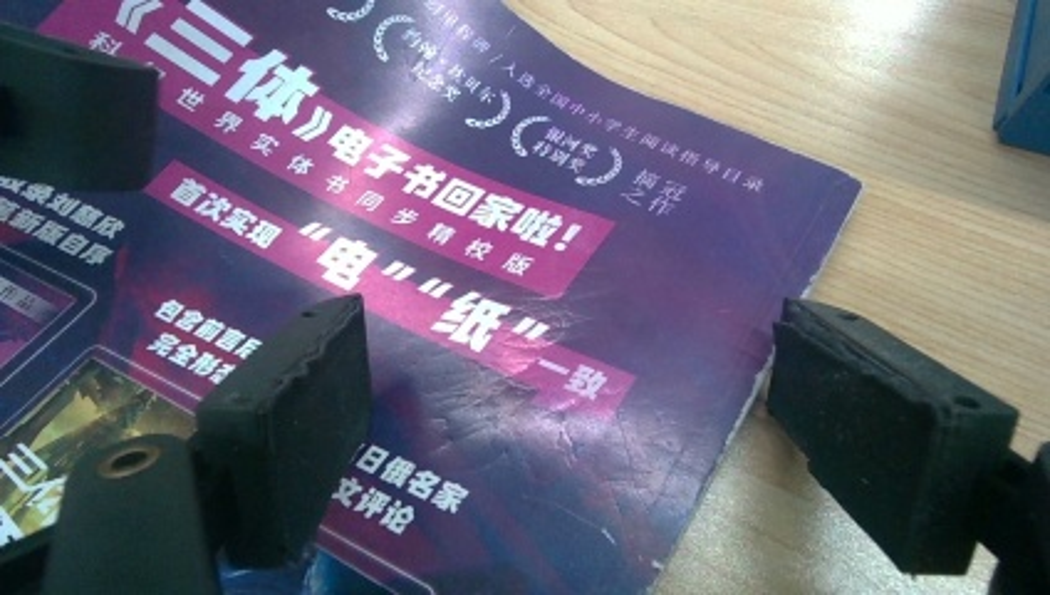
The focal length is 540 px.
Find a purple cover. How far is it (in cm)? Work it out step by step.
Pixel: (573, 236)
Endpoints: (63, 296), (796, 296)
Span in the image = 796 - 63 = 733 px
True span ≈ 15.6 cm
Depth = focal length * true span / span in the image = 540 * 15.6 / 733 = 11.5 cm
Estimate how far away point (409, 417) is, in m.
0.100
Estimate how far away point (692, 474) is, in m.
0.091
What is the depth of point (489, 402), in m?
0.100
